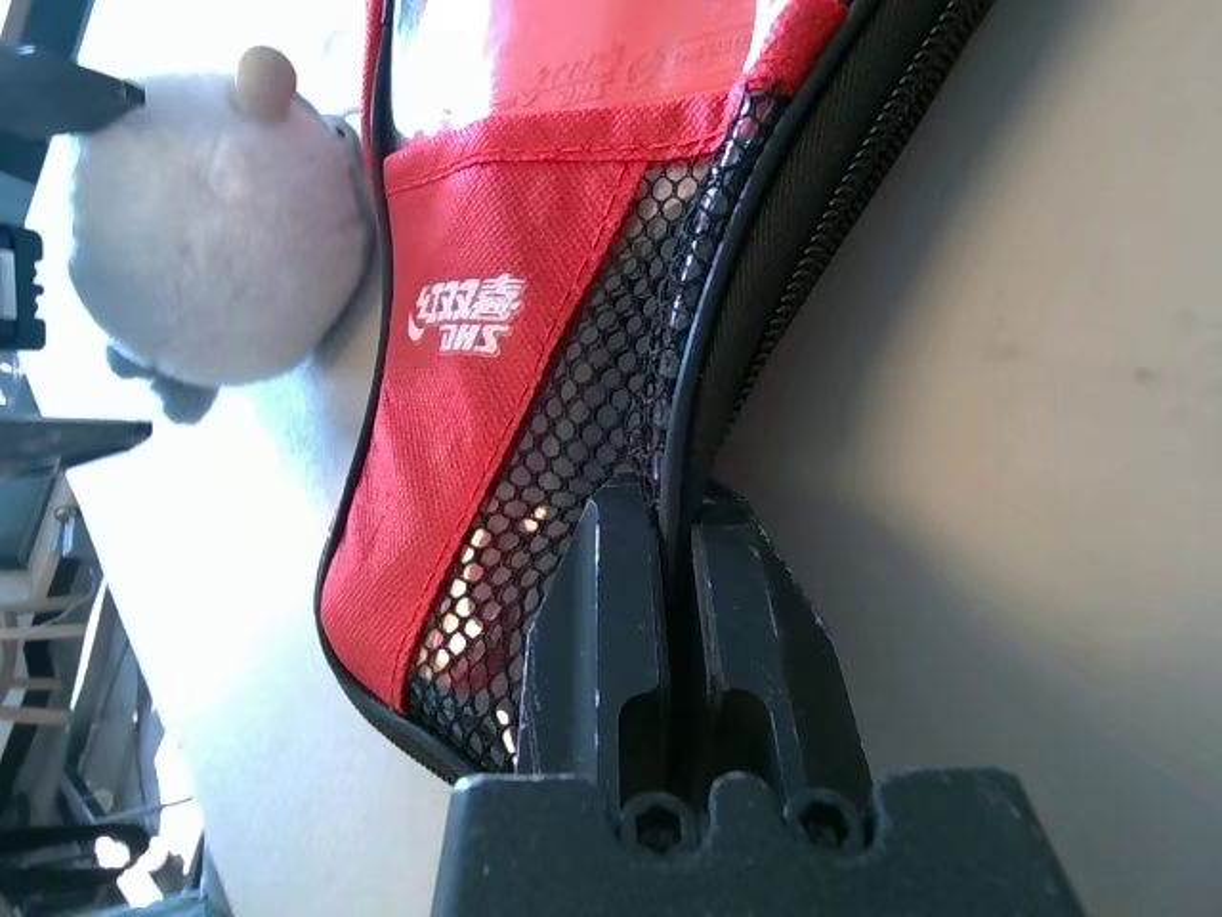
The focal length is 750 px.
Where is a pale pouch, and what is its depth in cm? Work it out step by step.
Position in the image: (210, 211)
Endpoints: (98, 324), (335, 128)
Apparent size = sqrt((335 - 98)**2 + (324 - 128)**2) = 308 px
Physical size ~ 8.5 cm
Depth = focal length * physical size / apparent size = 750 * 8.5 / 308 = 20.7 cm
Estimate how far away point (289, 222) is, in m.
0.201
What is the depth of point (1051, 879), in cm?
5.4
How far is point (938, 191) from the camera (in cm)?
11.1
